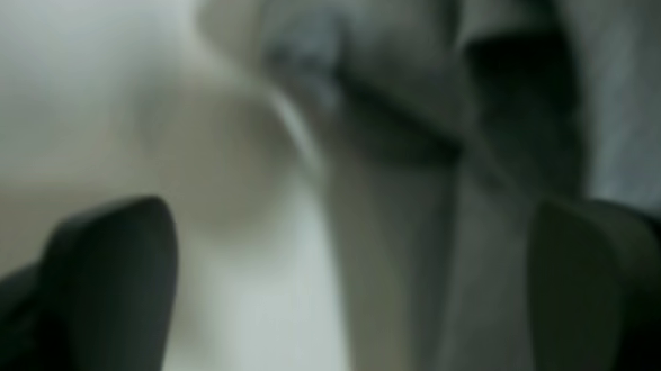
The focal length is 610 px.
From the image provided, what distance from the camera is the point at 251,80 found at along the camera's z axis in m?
0.157

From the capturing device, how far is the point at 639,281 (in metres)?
0.071

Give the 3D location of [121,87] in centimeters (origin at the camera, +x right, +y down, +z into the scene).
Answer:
(-4.7, -2.1, 14.5)

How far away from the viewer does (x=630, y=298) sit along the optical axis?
7.0 cm

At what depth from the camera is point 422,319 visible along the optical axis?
0.151 metres

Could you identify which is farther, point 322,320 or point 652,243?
point 322,320

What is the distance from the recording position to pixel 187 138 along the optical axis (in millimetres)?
147

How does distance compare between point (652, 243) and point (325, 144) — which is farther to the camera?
point (325, 144)

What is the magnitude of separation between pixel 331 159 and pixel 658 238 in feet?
0.292

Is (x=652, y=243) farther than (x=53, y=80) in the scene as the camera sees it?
No

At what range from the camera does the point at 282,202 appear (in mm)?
151

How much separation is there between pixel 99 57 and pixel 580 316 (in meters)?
0.116

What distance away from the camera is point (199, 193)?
0.144 meters

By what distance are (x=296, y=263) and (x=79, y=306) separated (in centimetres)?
7.3

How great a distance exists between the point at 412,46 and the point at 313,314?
6.5cm

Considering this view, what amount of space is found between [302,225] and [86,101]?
55mm

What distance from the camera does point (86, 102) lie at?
0.141 m

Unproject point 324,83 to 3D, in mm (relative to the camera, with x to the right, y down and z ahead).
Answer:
(-1, -23, 145)

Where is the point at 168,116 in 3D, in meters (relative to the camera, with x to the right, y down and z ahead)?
(-0.037, -0.015, 0.147)

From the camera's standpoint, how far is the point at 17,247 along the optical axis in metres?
0.128
